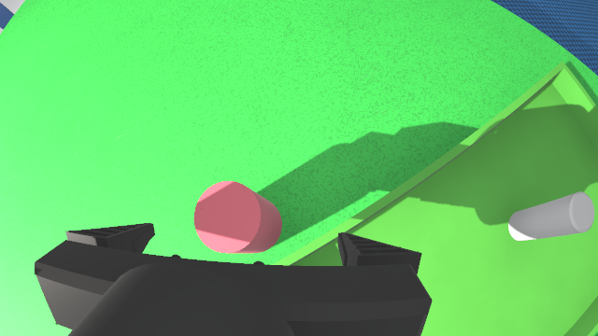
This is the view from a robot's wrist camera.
the spot at pixel column 365, row 165 L-R distance from jaws: Right: 83 millimeters.
fingertips → the tray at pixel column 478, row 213: 170 millimeters.
end effector lateral offset to the spot at pixel column 474, row 213: Right: 163 millimeters.
the cylinder at column 236, row 219 lateral offset from jaws: Left: 3 millimeters.
fingertips to the cylinder at column 236, row 219 along approach axis: 8 millimeters.
